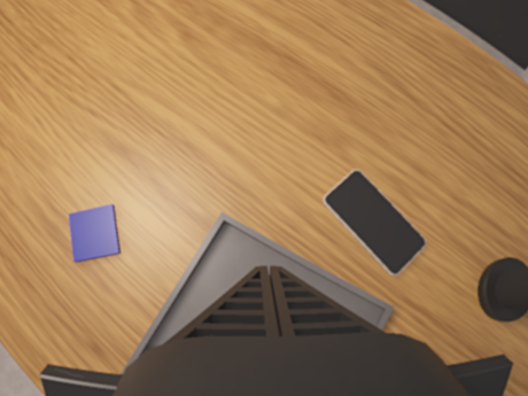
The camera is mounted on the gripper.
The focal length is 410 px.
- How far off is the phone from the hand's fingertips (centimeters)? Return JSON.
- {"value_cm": 37.3}
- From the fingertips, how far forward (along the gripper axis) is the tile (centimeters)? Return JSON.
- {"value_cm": 34.5}
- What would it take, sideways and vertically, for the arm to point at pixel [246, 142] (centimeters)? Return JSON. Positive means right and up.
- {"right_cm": -1.3, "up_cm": 3.6}
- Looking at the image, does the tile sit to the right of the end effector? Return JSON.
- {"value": false}
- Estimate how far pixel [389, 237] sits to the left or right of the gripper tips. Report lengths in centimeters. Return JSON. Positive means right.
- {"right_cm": 17.4}
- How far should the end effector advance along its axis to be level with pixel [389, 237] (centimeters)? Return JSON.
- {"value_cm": 32.3}
